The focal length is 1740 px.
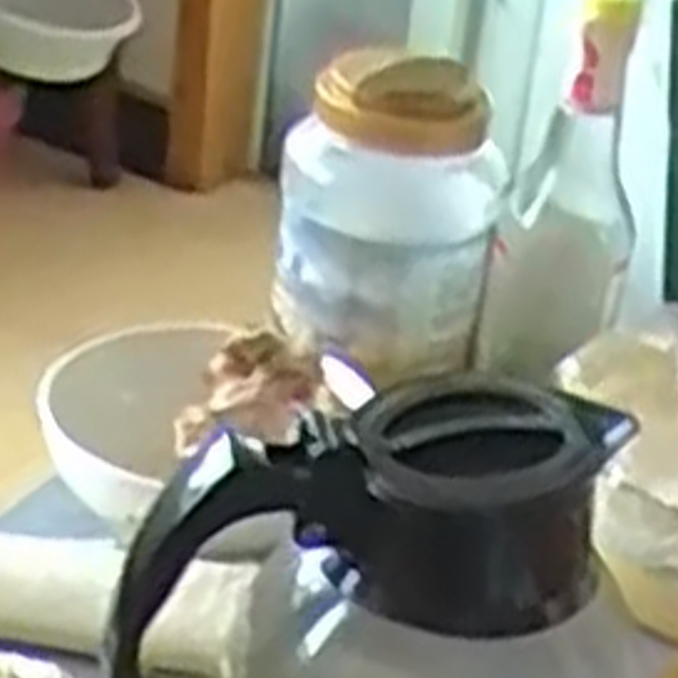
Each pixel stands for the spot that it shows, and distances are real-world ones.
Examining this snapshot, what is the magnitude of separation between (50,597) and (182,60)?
204.9cm

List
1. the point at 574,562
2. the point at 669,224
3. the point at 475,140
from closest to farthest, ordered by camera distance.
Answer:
the point at 574,562, the point at 475,140, the point at 669,224

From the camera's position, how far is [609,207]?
33.23 inches

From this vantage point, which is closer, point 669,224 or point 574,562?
point 574,562

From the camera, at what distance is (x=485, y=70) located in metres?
2.505

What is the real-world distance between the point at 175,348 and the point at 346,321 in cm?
10.1

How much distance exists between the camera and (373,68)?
0.793m

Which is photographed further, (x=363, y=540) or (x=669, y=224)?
(x=669, y=224)

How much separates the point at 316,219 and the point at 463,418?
11.01 inches

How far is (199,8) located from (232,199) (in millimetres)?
447

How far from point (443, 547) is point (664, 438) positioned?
21.0 cm

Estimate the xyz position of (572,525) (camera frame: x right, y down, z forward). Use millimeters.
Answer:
(77, 61, 569)

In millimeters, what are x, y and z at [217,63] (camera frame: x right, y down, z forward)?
(-186, -419, 2717)

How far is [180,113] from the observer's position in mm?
2615

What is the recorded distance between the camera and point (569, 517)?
1.858 ft

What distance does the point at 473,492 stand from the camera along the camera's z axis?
0.567 metres

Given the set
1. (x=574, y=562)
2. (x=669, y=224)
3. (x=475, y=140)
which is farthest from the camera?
(x=669, y=224)

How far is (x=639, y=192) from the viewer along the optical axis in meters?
0.962

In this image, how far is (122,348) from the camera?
0.781 metres

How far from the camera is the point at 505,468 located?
574mm

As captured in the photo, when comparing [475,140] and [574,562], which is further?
[475,140]

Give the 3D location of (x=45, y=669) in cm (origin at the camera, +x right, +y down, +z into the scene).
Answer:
(-11.3, 12.7, 66.3)

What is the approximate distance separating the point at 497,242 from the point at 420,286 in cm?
4.4
